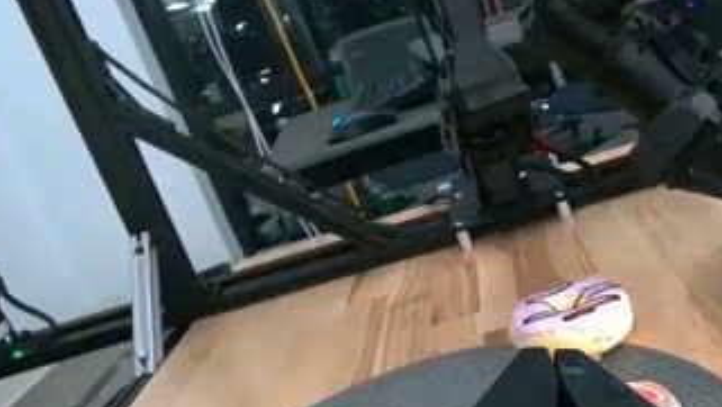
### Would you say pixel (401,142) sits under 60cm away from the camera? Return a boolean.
false

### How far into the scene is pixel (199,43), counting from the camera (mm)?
3735mm

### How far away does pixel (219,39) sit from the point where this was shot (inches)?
147in

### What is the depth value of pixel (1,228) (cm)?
308cm

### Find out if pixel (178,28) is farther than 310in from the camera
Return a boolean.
false

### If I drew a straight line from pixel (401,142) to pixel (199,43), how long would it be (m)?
2.78m

